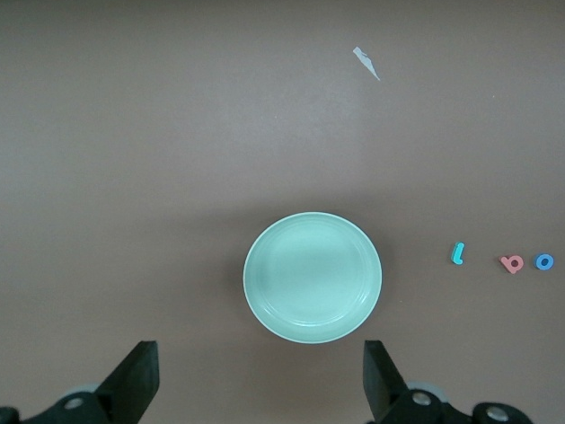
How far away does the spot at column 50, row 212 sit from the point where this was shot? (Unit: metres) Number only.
0.509
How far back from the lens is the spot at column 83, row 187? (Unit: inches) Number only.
19.8
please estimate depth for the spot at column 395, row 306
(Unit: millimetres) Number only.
527
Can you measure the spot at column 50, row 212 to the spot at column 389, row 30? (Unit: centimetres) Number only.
54.4
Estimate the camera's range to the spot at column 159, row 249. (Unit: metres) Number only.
0.516
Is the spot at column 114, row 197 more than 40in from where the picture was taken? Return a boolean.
false
